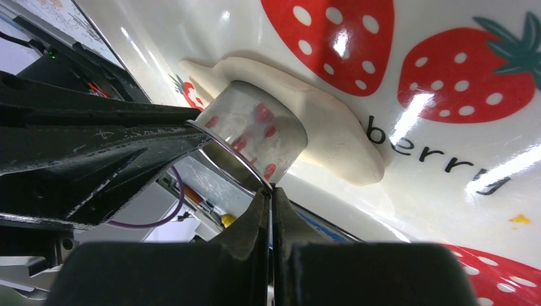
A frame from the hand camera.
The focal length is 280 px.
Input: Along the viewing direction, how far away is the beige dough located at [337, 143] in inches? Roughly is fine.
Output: 5
